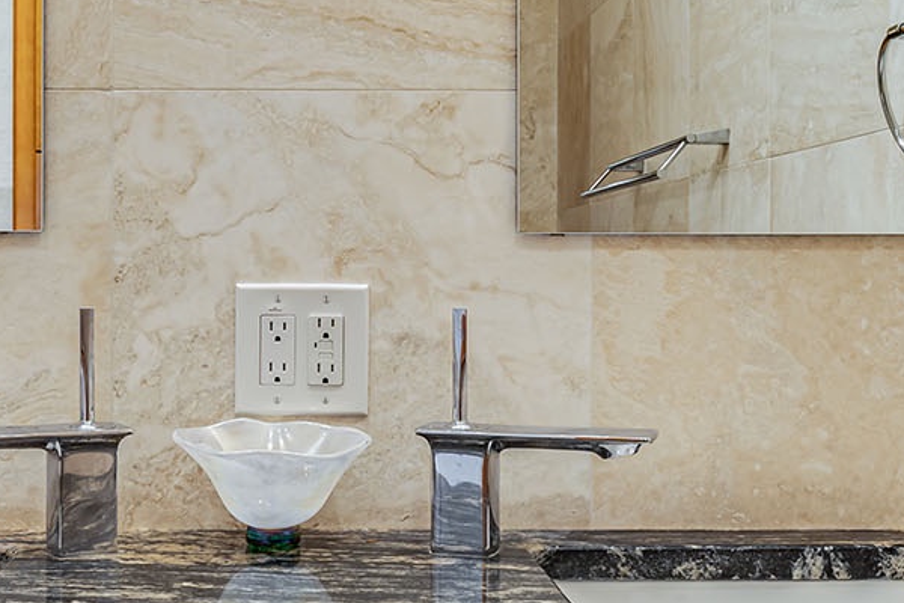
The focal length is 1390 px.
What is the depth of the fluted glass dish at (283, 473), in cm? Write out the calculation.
Edges: (171, 435), (368, 447)
Physical size ~ 17.9 cm
Size in pixels = sqrt((368 - 171)**2 + (447 - 435)**2) = 197 px
Depth = focal length * physical size / size in pixels = 1390 * 17.9 / 197 = 126.3 cm
